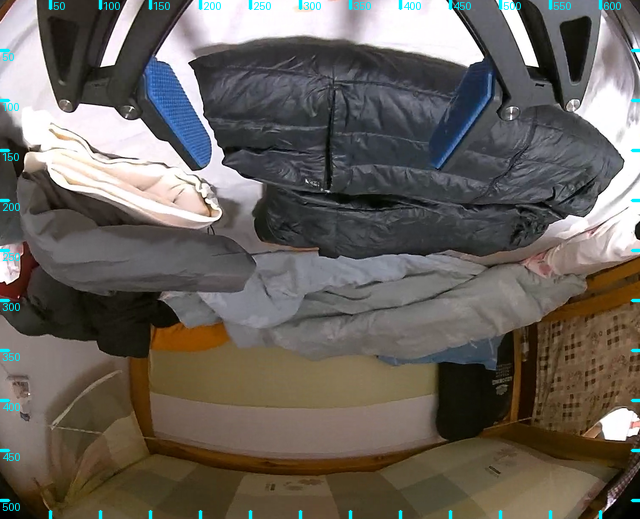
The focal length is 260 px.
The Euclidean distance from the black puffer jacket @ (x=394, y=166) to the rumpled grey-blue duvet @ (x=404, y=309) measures 0.624 metres.
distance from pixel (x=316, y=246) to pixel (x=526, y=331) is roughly 1.442 metres
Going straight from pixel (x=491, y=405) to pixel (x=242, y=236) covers 1.447 metres.
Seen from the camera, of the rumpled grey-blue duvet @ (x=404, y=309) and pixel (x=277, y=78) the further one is the rumpled grey-blue duvet @ (x=404, y=309).
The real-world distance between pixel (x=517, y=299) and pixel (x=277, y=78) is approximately 0.997 metres.
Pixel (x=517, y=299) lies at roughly 0.747 metres from the camera.
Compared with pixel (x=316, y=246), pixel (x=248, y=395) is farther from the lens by 0.671 metres.
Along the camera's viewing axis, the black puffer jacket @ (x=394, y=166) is 0.229 metres out.
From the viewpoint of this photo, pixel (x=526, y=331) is 1.102 metres away.
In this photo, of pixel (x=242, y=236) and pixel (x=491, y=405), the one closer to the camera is pixel (x=242, y=236).
